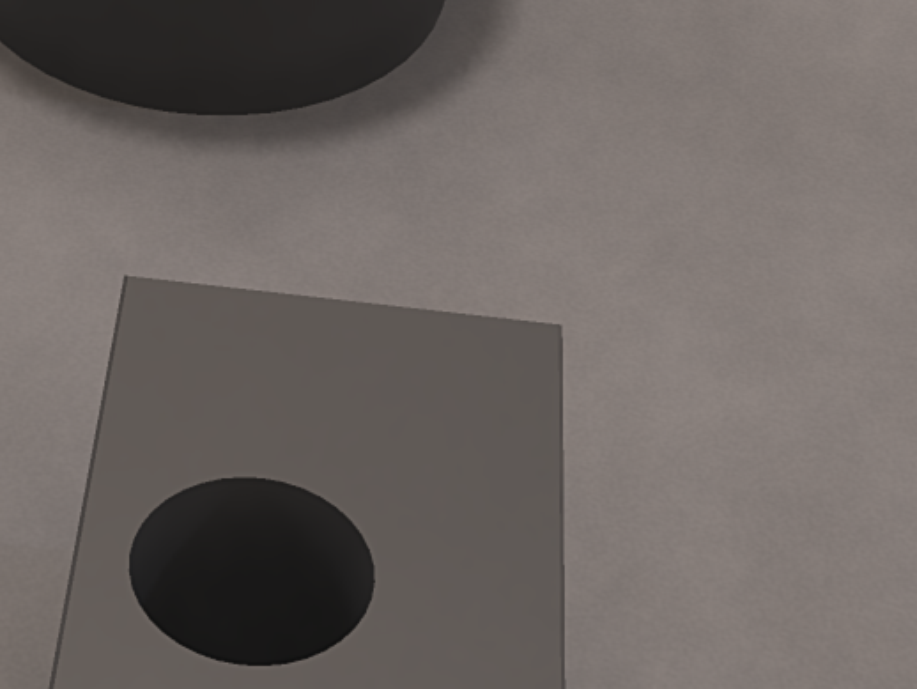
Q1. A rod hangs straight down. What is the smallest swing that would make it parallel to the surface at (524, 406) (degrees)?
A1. 90°.

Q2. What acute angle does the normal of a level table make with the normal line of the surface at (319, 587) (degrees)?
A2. 90°.

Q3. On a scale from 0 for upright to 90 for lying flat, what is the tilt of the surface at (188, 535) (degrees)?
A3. 0°.

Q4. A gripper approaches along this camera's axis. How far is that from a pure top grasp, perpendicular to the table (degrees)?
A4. 47°.

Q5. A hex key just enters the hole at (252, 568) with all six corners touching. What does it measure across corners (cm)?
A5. 2.5 cm.

